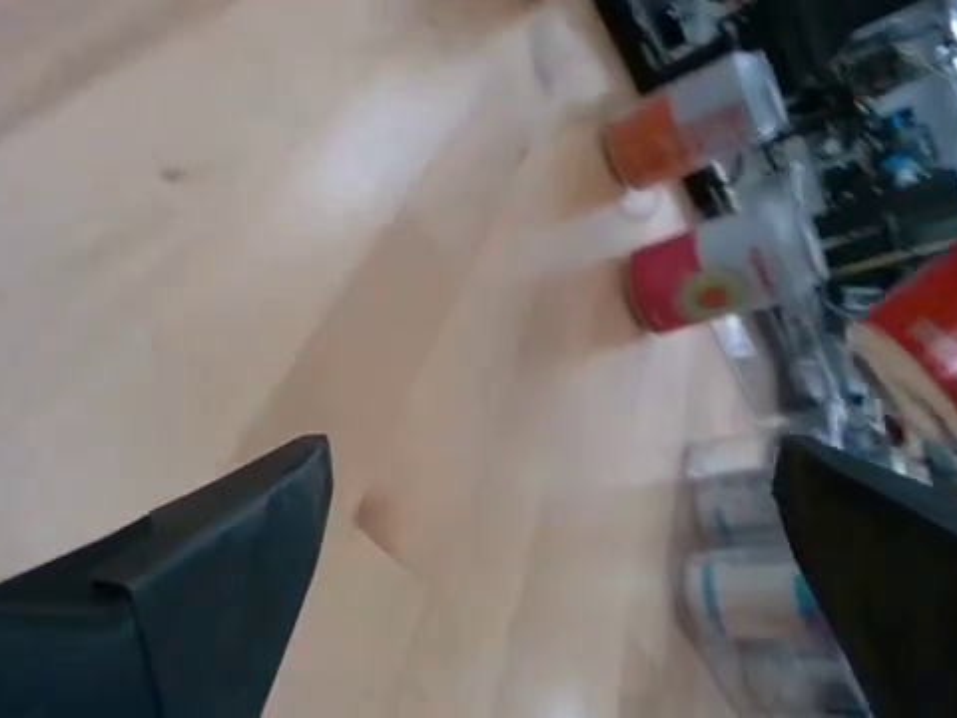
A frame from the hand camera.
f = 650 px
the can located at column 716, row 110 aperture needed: 6.4 cm
